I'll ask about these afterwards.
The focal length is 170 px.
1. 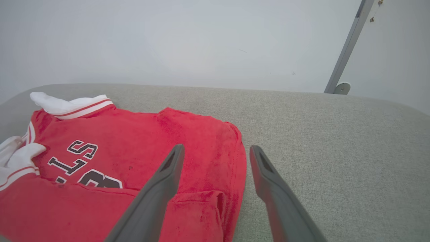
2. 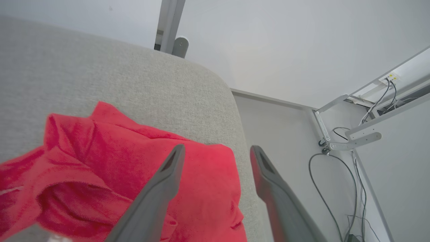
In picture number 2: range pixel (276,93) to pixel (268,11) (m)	0.468
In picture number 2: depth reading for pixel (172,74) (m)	0.313
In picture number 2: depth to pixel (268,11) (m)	0.510
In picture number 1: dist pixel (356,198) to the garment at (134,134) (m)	0.317
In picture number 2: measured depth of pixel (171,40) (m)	0.528
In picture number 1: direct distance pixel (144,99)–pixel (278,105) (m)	0.280
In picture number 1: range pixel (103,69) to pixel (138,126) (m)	0.457
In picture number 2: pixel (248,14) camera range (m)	0.503
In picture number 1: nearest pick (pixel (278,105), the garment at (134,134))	garment at (134,134)
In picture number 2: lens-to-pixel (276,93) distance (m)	0.904
